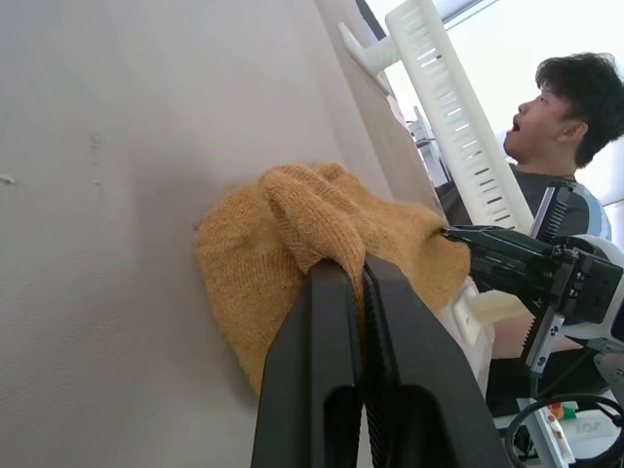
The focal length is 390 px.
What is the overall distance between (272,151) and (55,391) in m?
0.133

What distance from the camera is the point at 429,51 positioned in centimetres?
36.4

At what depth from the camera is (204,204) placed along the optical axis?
123 mm

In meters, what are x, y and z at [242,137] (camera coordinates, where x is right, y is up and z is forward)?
(-0.028, 0.041, 0.160)

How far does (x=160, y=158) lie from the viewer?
0.114 meters

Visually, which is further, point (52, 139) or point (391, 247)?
point (391, 247)

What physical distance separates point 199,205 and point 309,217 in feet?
0.143

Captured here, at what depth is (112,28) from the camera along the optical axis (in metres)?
0.119

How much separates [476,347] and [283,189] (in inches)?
14.82

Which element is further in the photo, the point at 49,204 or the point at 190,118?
the point at 190,118

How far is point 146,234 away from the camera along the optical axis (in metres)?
0.100

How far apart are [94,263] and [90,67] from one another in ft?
0.190

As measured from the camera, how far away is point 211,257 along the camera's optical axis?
11.1 cm

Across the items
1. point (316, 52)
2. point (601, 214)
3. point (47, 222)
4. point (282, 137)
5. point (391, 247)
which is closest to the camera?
point (47, 222)

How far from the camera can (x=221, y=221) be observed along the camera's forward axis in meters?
0.113

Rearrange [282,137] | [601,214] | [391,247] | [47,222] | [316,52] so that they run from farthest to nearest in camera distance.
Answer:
[601,214]
[316,52]
[282,137]
[391,247]
[47,222]

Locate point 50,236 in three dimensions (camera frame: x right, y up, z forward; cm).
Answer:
(-5.4, 0.0, 8.0)

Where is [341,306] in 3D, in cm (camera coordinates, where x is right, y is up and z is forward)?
(0.6, -1.3, 7.1)

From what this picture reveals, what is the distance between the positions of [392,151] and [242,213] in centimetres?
35.6

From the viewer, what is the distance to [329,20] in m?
0.424

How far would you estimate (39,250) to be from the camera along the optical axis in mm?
77

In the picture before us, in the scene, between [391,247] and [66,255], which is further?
[391,247]

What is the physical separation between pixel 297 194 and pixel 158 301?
0.044 metres
